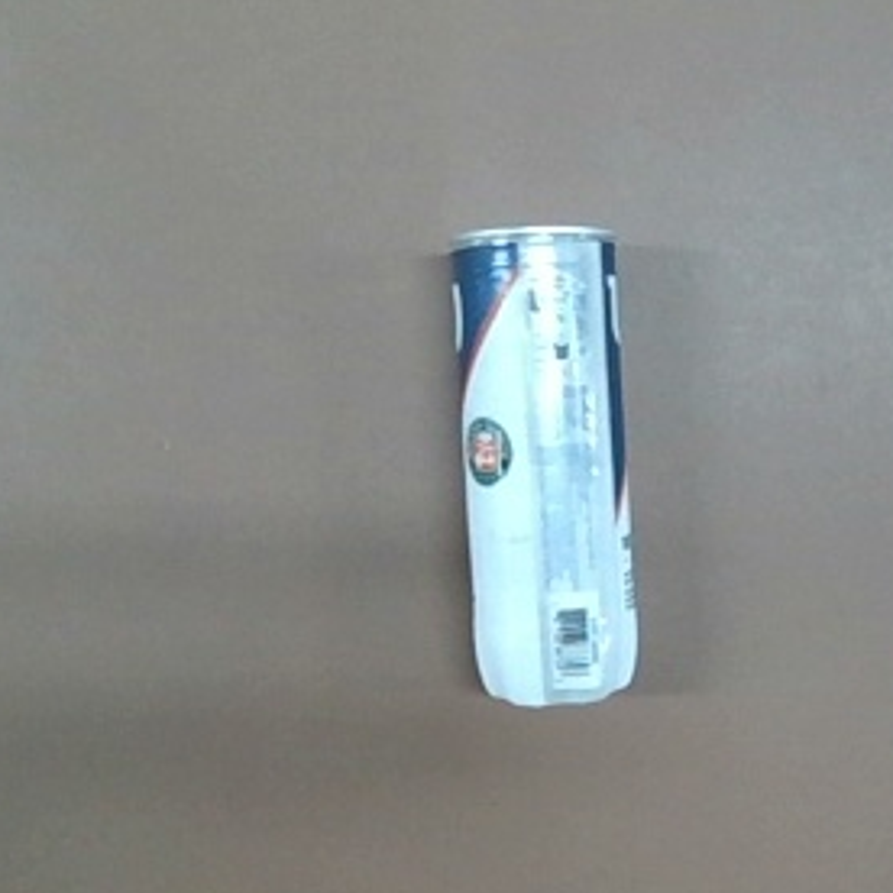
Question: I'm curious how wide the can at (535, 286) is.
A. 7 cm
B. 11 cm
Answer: A.

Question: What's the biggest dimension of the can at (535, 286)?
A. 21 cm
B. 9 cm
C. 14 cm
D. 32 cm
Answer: A.

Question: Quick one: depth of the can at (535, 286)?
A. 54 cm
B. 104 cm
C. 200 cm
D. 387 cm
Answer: A.

